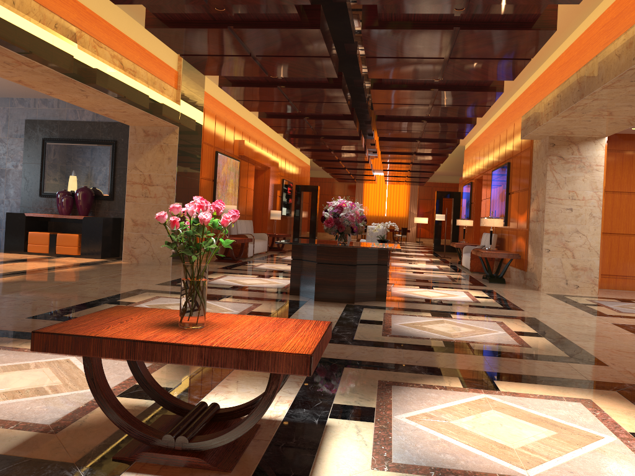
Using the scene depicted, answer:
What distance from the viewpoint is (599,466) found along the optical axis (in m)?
2.49

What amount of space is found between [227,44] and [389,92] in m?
3.25

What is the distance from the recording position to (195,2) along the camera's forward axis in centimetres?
581

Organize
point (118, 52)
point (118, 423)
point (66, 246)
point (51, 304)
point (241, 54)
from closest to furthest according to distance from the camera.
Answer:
1. point (118, 423)
2. point (51, 304)
3. point (241, 54)
4. point (118, 52)
5. point (66, 246)

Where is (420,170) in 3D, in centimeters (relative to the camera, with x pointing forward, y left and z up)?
(2255, -421, 186)

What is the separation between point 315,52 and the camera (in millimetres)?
7329

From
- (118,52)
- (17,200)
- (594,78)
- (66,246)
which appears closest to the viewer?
(594,78)

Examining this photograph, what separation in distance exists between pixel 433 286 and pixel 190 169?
18.2 ft

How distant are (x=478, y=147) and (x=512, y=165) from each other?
18.0ft

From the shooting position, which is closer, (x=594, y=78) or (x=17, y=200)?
(x=594, y=78)

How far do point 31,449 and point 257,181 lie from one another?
16499mm

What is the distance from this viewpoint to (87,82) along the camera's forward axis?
7.56m

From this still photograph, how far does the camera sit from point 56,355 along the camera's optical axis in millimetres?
3870

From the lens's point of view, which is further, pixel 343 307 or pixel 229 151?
pixel 229 151

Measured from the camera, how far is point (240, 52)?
7.51 meters

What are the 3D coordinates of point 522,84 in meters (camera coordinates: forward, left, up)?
(11.79, -4.40, 2.82)

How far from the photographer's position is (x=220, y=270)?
1035 centimetres

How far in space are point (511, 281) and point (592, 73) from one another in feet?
18.1

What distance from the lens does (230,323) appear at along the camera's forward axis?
8.58 ft

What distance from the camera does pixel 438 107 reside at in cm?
1035

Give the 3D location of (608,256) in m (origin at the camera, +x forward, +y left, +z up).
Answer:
(10.53, -5.58, -0.77)

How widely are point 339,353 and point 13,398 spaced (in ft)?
7.51
